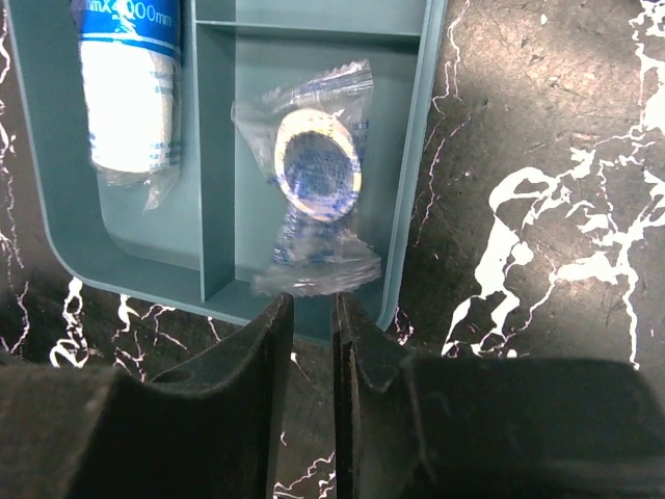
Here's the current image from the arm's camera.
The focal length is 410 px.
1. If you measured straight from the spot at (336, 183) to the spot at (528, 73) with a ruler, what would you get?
about 0.072 m
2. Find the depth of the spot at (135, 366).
about 0.233 m
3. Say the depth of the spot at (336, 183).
about 0.144 m
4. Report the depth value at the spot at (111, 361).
about 0.238 m
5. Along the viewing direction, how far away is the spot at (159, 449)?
about 0.043 m
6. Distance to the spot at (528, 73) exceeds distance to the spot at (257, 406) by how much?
about 0.048 m
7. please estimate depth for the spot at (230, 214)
about 0.175 m
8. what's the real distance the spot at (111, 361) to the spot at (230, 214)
about 0.133 m
